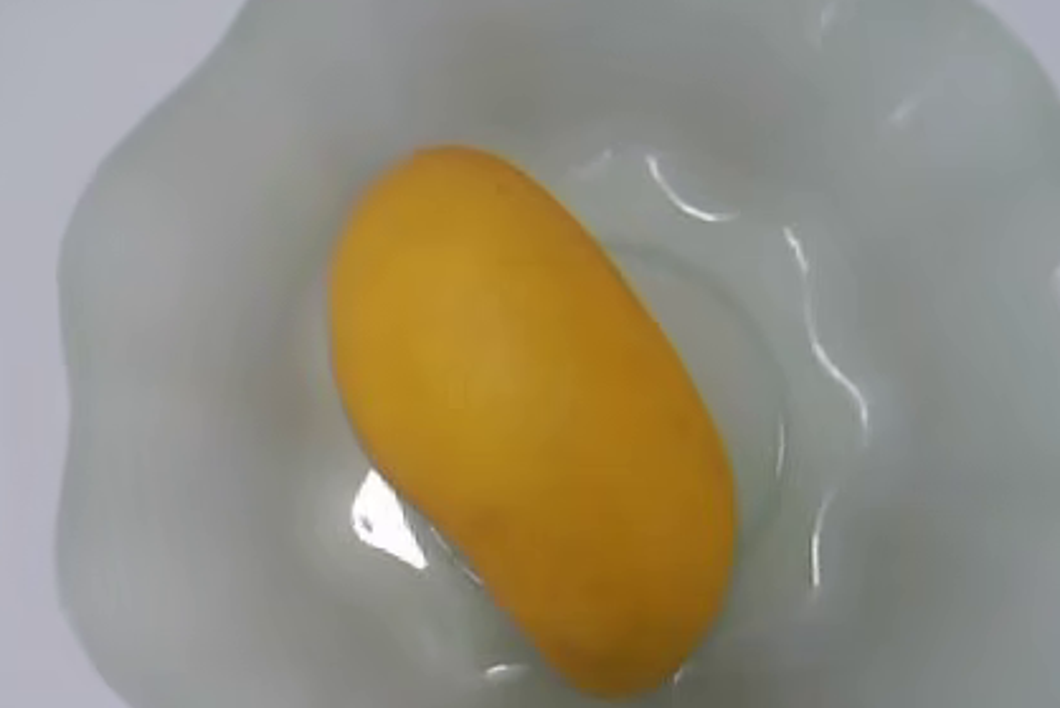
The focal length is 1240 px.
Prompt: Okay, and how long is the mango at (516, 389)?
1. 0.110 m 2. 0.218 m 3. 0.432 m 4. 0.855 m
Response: 1

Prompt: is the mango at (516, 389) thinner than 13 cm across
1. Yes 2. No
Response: 1

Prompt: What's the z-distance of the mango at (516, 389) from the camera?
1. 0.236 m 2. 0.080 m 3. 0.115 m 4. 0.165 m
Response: 1

